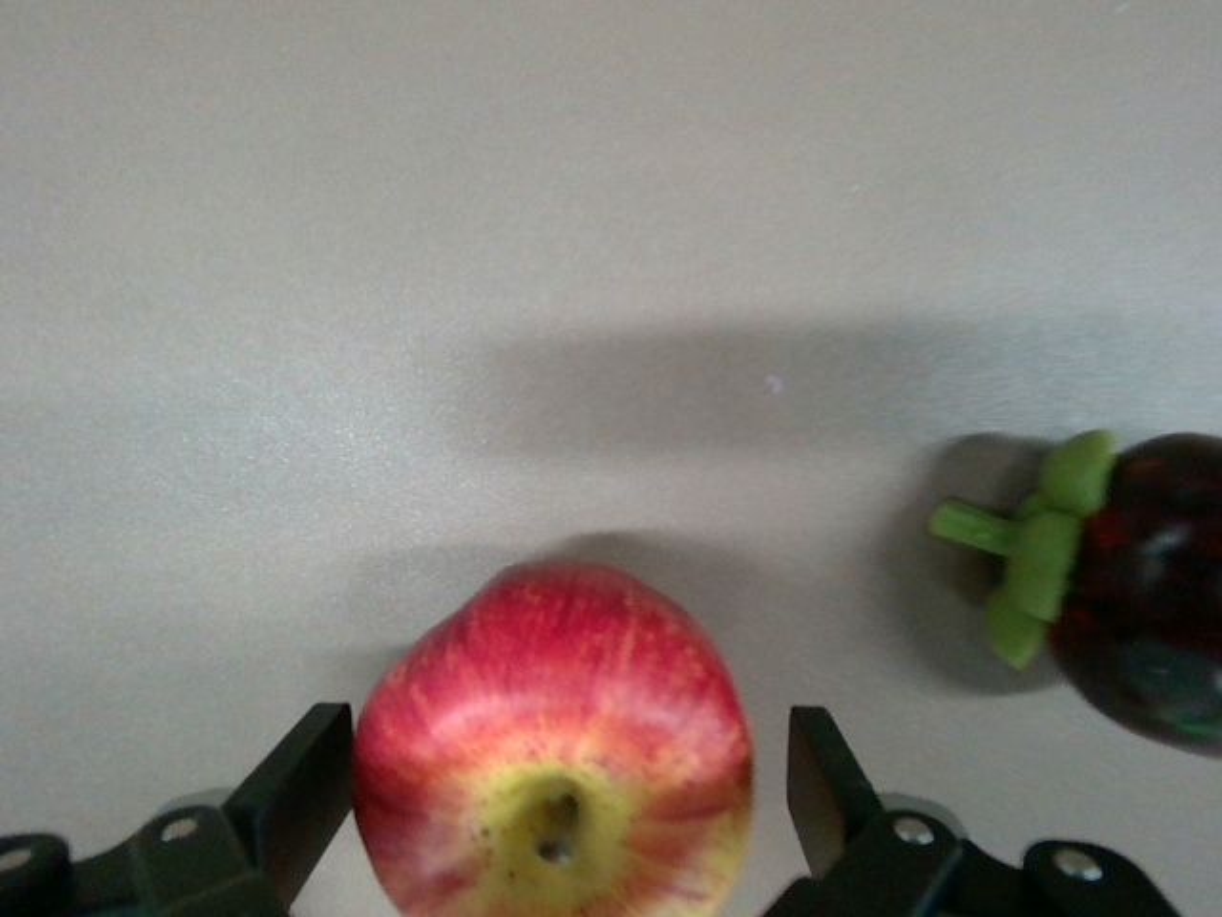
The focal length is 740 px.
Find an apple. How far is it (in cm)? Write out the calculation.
Position in the image: (554, 749)
Opposite edges: (356, 739), (749, 739)
Apparent size = 749 - 356 = 393 px
Physical size: about 6.8 cm
Distance from the camera = focal length * physical size / apparent size = 740 * 6.8 / 393 = 12.8 cm
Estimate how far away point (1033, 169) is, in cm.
17.6
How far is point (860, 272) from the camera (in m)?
0.177
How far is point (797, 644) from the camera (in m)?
0.183
